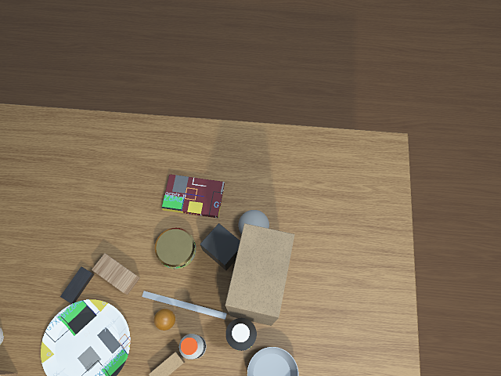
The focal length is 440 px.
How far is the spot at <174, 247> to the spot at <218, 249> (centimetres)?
10.1 centimeters
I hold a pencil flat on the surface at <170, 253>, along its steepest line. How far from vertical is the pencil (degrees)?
90 degrees
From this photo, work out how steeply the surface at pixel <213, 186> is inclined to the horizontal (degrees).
0 degrees
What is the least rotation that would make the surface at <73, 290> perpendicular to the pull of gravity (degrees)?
0 degrees
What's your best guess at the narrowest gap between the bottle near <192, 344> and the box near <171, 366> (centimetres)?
1.0 centimeters
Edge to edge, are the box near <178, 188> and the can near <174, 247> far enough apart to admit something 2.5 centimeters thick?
yes
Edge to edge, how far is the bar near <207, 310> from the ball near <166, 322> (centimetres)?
1.5 centimeters
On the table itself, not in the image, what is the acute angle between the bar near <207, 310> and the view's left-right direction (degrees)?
15 degrees
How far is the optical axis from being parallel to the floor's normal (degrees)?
21 degrees
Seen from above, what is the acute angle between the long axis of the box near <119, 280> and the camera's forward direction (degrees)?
58 degrees
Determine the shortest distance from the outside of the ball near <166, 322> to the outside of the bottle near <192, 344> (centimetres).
3.7 centimeters
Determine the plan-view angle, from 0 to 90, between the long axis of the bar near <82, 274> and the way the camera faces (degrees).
28 degrees
